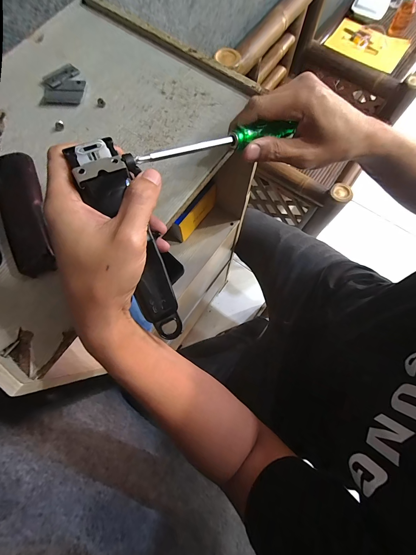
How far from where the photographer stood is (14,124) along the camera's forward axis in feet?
0.960

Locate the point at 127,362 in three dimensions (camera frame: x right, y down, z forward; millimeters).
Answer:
(-67, 70, 211)

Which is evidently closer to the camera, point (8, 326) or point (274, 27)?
point (8, 326)

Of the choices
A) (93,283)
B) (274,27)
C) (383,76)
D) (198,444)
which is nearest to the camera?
(93,283)

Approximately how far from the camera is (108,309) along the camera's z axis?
0.190 m

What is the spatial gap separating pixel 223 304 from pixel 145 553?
0.888m

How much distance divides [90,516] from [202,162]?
1.330ft

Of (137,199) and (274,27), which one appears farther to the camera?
(274,27)

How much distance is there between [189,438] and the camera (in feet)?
0.855

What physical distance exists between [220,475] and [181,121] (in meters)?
0.403

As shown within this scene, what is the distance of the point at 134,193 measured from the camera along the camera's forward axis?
0.185 m

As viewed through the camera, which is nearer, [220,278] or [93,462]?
[93,462]

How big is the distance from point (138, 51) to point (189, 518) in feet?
2.123

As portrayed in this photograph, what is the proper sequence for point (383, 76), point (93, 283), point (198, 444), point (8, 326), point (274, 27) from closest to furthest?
point (93, 283)
point (8, 326)
point (198, 444)
point (274, 27)
point (383, 76)

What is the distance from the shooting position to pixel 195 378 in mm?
274

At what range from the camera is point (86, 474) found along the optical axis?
0.331m

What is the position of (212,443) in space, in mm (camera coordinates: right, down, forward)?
(5, 173, 264)

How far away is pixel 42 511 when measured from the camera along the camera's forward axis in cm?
25.0

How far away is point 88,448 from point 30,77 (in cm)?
49.9

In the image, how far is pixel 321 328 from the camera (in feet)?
1.456

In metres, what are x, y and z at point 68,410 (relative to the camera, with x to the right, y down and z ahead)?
(-0.233, 0.221, 0.423)

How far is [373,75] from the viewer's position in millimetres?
987

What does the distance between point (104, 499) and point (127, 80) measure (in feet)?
1.670
